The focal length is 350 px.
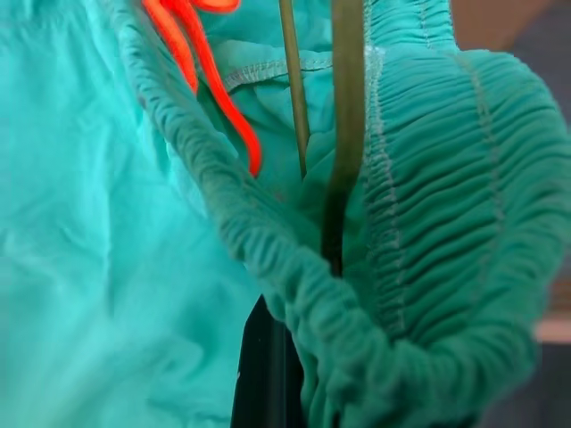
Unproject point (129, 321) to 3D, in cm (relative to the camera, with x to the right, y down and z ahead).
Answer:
(-5.4, 3.8, 12.6)

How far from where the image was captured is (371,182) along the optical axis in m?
0.087

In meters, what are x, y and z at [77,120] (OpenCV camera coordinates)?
(-0.082, -0.038, 0.141)

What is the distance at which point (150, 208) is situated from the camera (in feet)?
0.439

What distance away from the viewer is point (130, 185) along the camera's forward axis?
136 mm

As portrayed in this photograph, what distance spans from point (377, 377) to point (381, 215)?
0.038 metres

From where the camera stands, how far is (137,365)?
4.84 inches

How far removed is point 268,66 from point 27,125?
0.325ft

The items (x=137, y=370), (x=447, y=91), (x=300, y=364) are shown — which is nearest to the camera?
(x=300, y=364)

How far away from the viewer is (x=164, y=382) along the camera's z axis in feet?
0.388

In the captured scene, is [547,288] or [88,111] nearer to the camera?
[547,288]

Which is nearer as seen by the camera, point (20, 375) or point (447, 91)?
point (447, 91)

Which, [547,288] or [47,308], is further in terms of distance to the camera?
[47,308]

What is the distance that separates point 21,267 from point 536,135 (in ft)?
0.568

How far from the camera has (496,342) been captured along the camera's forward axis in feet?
0.202

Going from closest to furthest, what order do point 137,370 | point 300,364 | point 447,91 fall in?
point 300,364, point 447,91, point 137,370

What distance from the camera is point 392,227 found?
3.19 inches

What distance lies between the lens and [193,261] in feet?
0.407

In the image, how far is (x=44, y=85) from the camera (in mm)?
140

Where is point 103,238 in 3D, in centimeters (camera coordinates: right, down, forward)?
(-6.7, 0.9, 13.3)

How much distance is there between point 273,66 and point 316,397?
0.377ft

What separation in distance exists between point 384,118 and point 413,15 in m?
0.050
